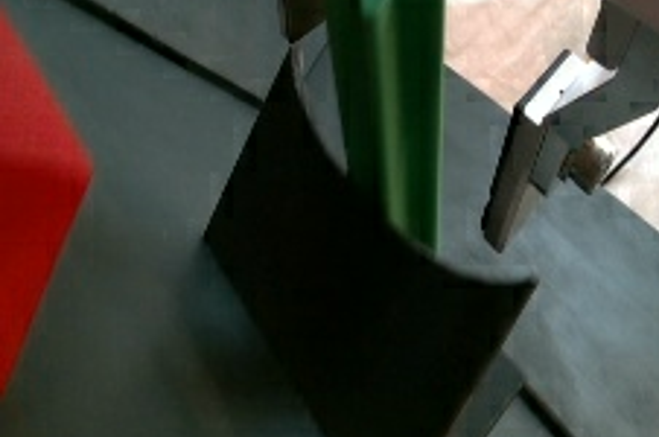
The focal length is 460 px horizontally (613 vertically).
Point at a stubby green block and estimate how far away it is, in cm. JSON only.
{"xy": [386, 1], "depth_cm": 11.5}
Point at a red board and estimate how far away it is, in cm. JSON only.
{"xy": [45, 170], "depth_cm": 6.8}
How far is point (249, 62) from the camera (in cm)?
45.2
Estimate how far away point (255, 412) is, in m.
0.14
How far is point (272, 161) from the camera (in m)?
0.18
